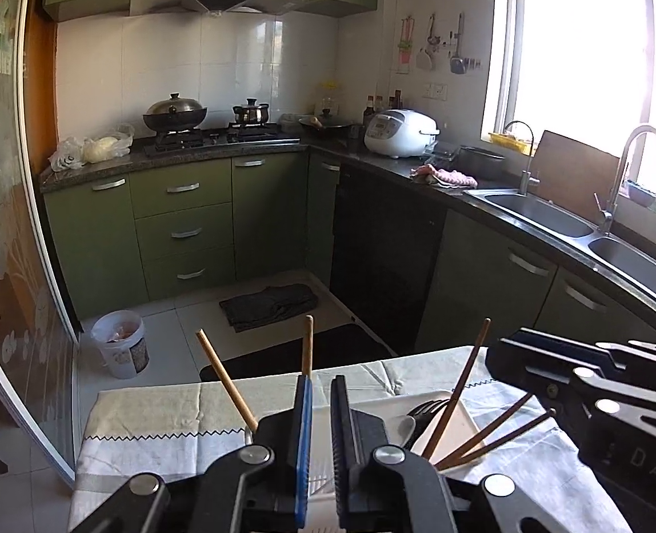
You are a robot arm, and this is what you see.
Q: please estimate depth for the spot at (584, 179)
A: 101.4 centimeters
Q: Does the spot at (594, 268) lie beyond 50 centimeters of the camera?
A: Yes
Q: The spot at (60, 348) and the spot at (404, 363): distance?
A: 135.8 centimeters
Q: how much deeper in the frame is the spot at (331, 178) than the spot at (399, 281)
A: 25.5 centimeters
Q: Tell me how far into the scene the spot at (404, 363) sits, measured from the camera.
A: 47.1 centimeters
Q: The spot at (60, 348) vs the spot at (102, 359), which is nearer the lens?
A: The spot at (60, 348)
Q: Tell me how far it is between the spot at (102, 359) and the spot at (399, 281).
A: 133.8 centimeters
